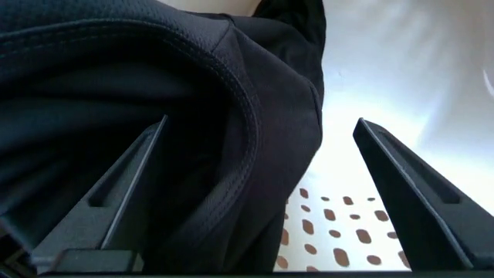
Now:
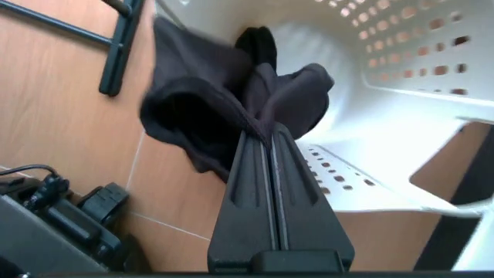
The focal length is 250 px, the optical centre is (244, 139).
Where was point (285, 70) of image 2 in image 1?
[335, 58]
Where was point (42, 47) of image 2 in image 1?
out of view
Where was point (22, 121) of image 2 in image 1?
out of view
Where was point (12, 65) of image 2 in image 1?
out of view
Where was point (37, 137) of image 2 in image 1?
out of view
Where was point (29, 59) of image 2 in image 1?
out of view
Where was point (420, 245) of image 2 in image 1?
out of view
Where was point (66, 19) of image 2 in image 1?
out of view
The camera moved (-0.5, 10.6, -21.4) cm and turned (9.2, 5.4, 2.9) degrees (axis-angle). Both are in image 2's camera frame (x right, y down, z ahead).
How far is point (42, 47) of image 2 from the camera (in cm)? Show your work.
Match in image 1: out of view, so can't triangulate
Estimated depth ≈ 62.0 cm
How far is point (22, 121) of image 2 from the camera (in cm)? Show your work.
Match in image 1: out of view, so can't triangulate
Estimated depth ≈ 64.8 cm
